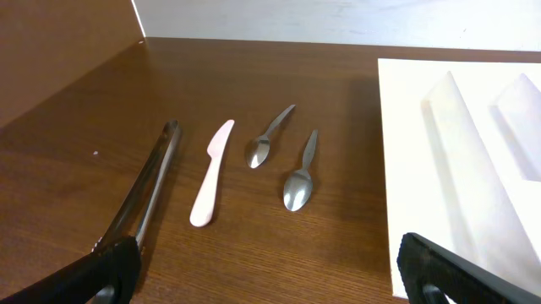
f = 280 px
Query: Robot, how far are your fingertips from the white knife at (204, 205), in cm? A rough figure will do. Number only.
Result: 19
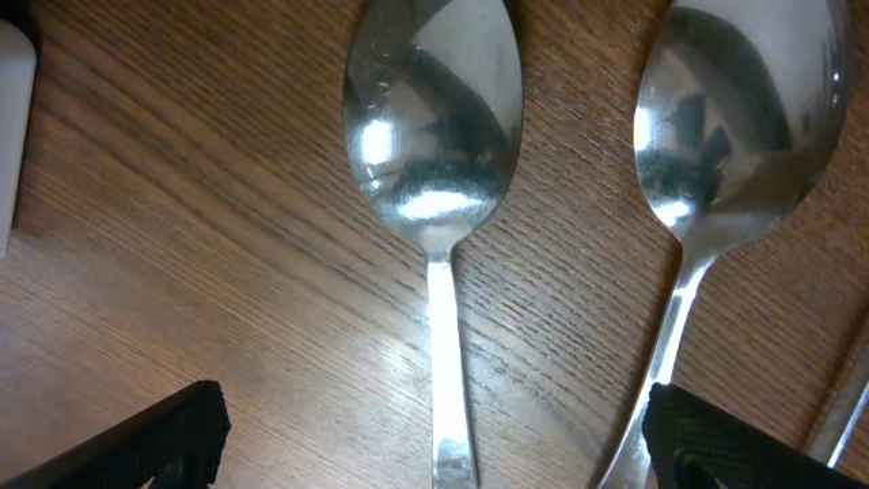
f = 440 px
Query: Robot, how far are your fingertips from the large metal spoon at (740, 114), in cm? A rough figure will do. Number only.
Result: 10
